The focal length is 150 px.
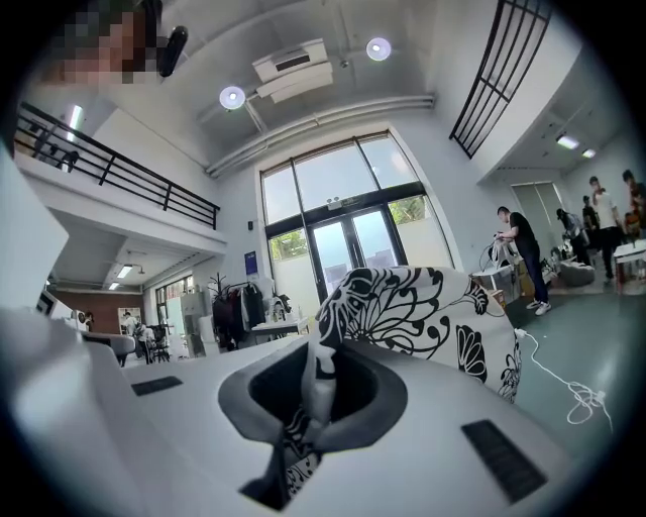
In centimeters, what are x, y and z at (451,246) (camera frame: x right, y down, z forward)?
(233.4, -27.4, 220.8)

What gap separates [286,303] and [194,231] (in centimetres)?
221.8

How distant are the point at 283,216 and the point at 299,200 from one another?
0.50 metres

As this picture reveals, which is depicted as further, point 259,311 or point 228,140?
point 228,140

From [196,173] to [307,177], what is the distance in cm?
283.2

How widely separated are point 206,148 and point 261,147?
1812mm

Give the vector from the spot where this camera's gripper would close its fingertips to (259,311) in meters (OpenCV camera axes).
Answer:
(-1.009, 0.781, 2.324)

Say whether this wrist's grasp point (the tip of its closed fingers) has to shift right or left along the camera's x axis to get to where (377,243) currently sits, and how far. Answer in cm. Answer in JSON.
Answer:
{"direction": "right", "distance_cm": 105.5}

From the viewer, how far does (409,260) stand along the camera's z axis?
250.4cm

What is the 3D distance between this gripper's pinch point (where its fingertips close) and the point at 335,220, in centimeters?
297.8

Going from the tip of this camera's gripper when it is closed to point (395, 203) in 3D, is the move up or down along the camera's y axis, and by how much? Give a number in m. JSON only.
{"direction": "up", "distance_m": 1.203}

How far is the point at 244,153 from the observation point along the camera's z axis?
3047 millimetres

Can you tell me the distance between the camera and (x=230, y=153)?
9.789 ft

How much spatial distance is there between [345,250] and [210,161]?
14.166 feet

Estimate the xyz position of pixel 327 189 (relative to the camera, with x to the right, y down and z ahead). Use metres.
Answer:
(0.164, -1.572, 3.098)

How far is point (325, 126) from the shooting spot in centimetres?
291.0

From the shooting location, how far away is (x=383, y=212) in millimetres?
2724

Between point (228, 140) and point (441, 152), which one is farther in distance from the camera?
point (228, 140)

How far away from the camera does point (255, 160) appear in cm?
333.1

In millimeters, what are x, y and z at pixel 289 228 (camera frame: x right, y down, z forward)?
(-643, -704, 3124)

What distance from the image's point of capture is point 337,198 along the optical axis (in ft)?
9.53

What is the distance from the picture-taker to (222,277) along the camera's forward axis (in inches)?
119.41

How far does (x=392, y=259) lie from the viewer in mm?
2594

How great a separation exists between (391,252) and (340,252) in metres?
0.93
